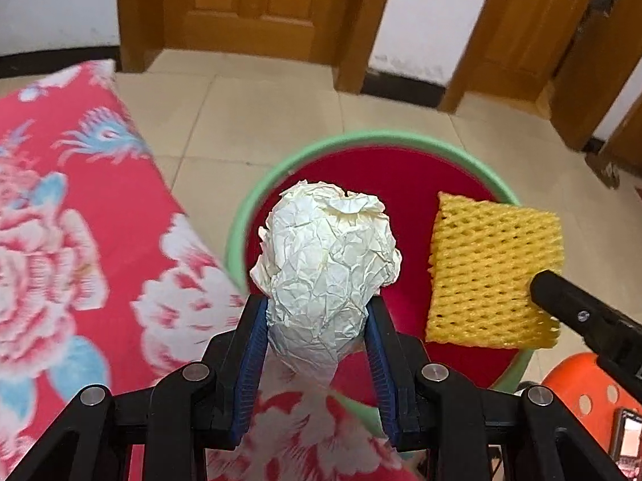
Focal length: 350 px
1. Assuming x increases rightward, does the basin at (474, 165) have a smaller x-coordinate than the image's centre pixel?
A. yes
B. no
B
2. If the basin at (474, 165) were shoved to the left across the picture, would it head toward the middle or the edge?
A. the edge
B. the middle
B
